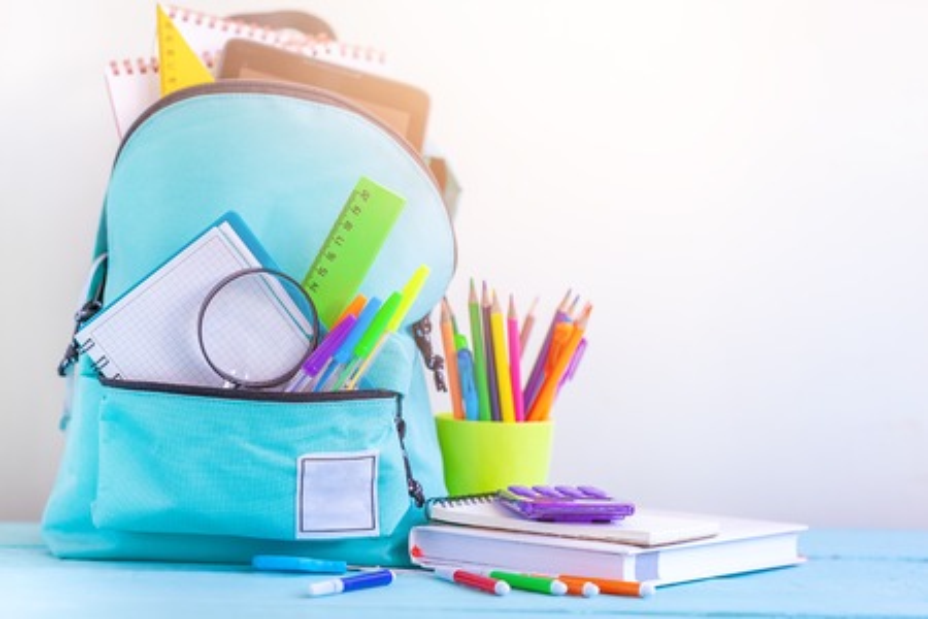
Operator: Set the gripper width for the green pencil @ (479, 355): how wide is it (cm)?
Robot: 0.7 cm.
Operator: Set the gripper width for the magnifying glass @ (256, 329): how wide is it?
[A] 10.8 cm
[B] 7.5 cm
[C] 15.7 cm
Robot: [B]
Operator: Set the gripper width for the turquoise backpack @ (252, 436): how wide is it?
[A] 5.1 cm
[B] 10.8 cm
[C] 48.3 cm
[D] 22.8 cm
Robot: [D]
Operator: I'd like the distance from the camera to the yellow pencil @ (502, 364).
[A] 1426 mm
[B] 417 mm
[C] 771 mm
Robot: [A]
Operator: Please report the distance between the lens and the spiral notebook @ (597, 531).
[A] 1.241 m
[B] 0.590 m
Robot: [A]
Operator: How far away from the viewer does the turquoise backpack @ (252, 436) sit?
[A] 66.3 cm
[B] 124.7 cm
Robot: [B]
